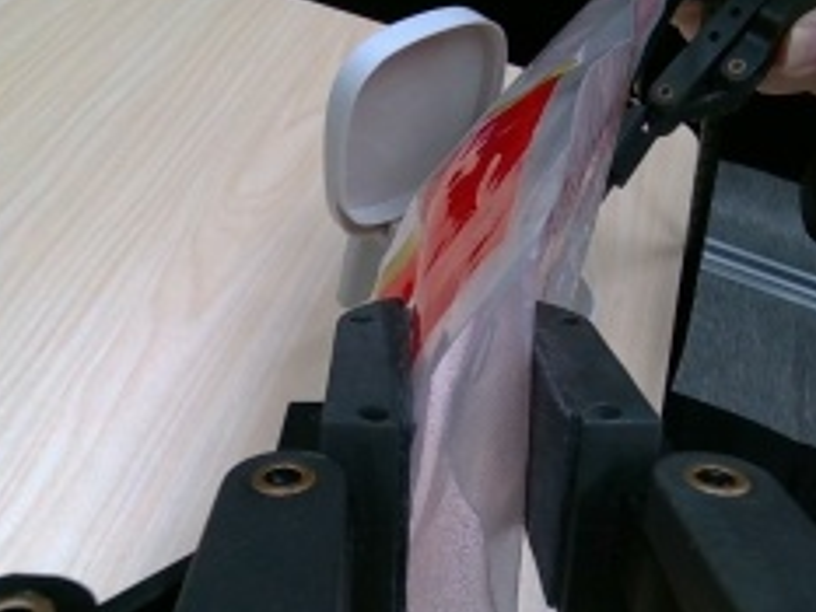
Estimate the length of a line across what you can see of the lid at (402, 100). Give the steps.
Physical span ≈ 7.8 cm
Opposite edges: (328, 193), (475, 10)
Span in pixels = √((475 - 328)² + (193 - 10)²) = 235 px
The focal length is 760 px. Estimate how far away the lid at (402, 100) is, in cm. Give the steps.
Distance from the camera = focal length · physical span / span in pixels = 760 · 7.8 / 235 = 25.2 cm
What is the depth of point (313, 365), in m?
0.380
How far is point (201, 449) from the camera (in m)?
0.345
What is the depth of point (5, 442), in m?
0.333
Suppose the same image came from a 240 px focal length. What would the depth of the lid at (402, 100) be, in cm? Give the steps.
Distance from the camera = focal length · physical span / span in pixels = 240 · 7.8 / 235 = 8.0 cm
